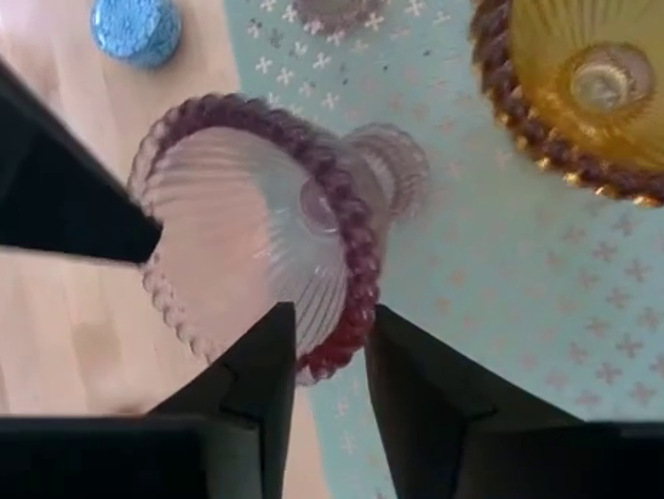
Could you estimate how far the surface at (500, 85) is from the camera?
[1] 8.9 centimeters [2] 16.3 centimeters
[1]
How far back from the lens is the surface at (327, 439)?
[1] 18.8 centimeters [2] 28.5 centimeters [3] 43.0 centimeters [4] 12.5 centimeters
[1]
How far into the scene is the surface at (439, 12), counting from the camera?
[1] 17.6 centimeters [2] 8.2 centimeters [3] 37.4 centimeters
[1]
How far into the scene is the surface at (259, 348), counting from the camera?
[1] 18.8 centimeters [2] 5.1 centimeters [3] 7.9 centimeters [4] 12.2 centimeters
[3]
